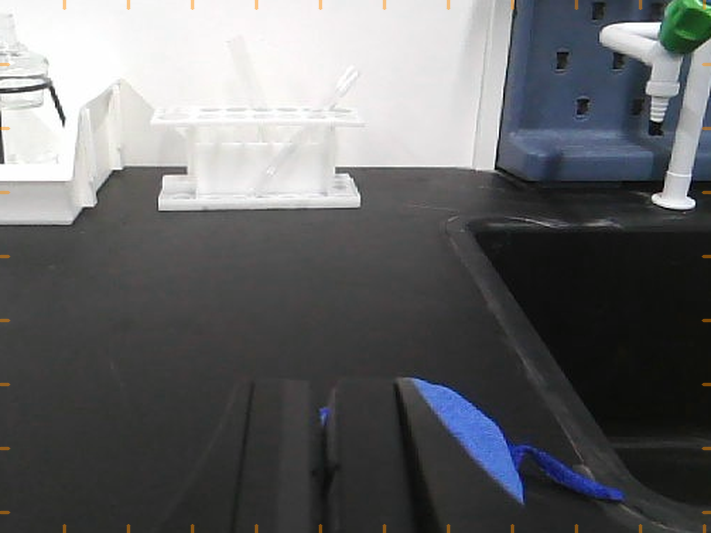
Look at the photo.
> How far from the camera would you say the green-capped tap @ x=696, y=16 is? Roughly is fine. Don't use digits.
Sixty centimetres
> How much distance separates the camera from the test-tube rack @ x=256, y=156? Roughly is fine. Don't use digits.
Seventy-six centimetres
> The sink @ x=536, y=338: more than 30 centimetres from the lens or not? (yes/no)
Yes
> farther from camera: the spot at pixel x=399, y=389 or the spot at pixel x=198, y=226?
The spot at pixel x=198, y=226
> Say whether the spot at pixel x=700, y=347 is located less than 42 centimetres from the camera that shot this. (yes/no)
No
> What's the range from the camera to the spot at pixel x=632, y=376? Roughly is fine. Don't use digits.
Eighty-two centimetres
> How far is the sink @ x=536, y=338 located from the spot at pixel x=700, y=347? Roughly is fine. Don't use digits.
Thirty-eight centimetres
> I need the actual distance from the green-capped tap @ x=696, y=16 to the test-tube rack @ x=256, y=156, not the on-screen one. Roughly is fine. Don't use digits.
Forty-three centimetres
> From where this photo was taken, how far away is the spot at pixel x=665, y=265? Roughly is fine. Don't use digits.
Seventy-seven centimetres
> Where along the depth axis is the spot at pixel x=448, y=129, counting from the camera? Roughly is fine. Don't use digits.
Ninety-two centimetres
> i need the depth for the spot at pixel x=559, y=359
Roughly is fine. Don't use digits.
Seventy-nine centimetres
